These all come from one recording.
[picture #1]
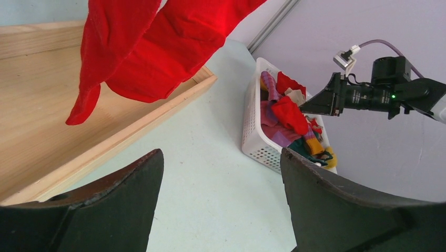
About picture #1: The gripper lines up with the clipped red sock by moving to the right.
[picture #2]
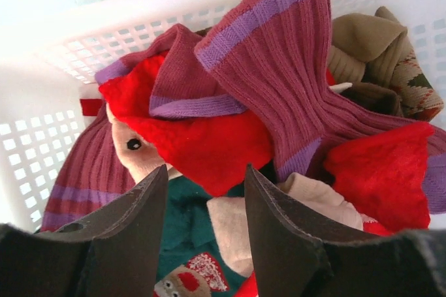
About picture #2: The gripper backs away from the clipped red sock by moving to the left.
